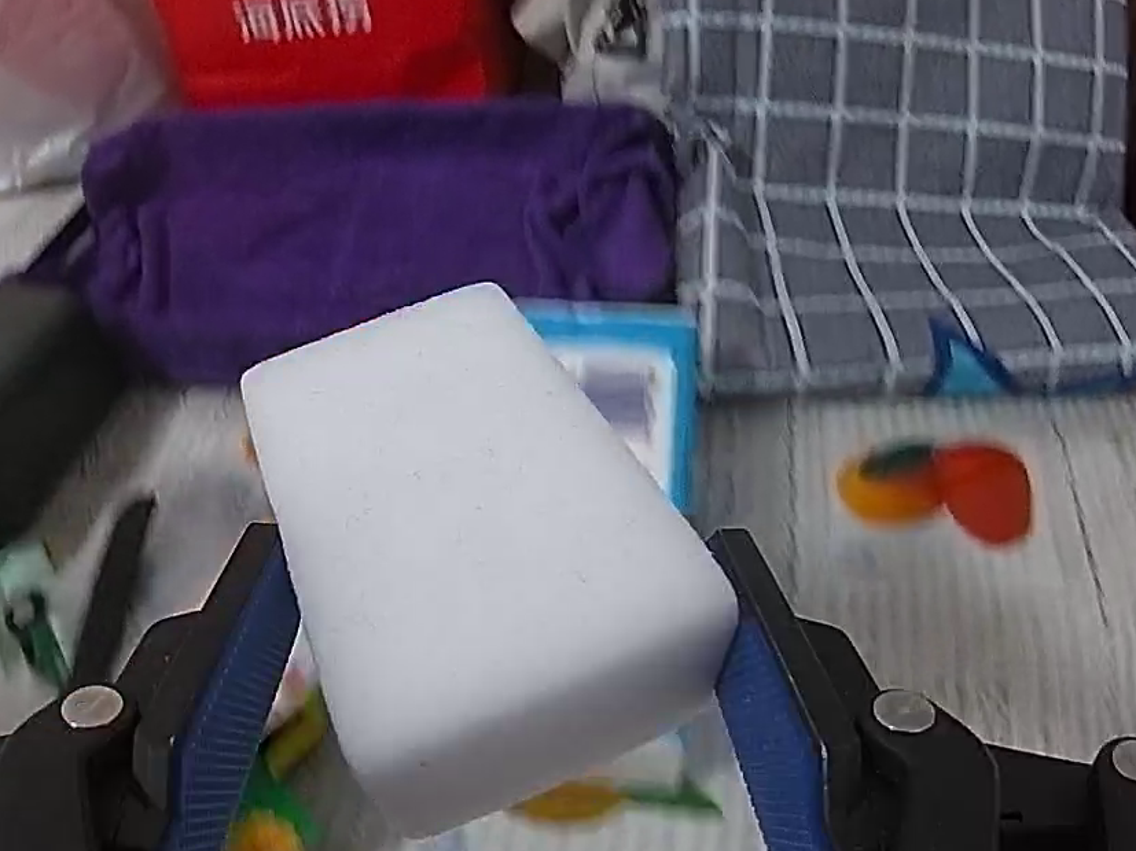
Select the object that is smaller in real life: the checked grey cushion at [889, 11] or the white sponge block at [515, 611]. -> the white sponge block
Along the camera's depth axis, is the checked grey cushion at [889, 11] closer or farther than the white sponge block at [515, 611]? -> farther
Horizontal centring check: should the checked grey cushion at [889, 11] move left or right, with the camera held still? -> left
In the frame, is the checked grey cushion at [889, 11] to the right or to the left of the white sponge block at [515, 611]? -> right
Down or up in the picture: which way must the checked grey cushion at [889, 11] go to end up at the white sponge block at [515, 611]? -> down
